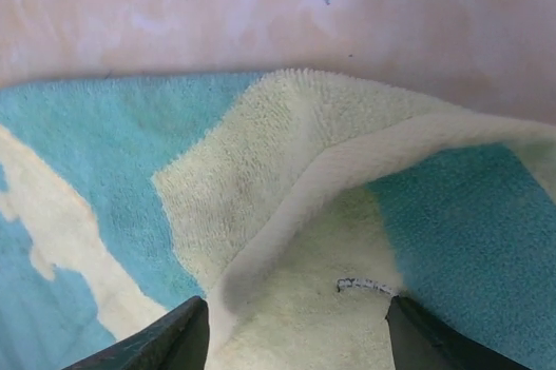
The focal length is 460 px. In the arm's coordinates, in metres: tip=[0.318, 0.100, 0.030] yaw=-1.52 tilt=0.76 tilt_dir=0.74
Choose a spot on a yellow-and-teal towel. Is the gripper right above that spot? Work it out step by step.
Yellow-and-teal towel: pixel (241, 189)
Spot straight below the gripper: (319, 293)
Offset right in the picture: about -0.031 m
Offset up in the picture: about 0.034 m
Picture right, in the arm's axes = (cos(yaw), sin(yaw)) = (cos(-1.52), sin(-1.52)) = (0.051, -0.999)
Picture up, in the arm's axes = (-sin(yaw), cos(yaw)) = (0.999, 0.051)
Move = offset right * picture right + offset up * picture up = -0.031 * (0.051, -0.999) + 0.034 * (0.999, 0.051) = (0.032, 0.033) m
New position = tip + move = (0.318, 0.100) + (0.032, 0.033) = (0.350, 0.133) m
Length of the move = sqrt(0.032^2 + 0.033^2) = 0.046 m
Lined up (within 0.02 m)? 0.046 >= 0.02, so no
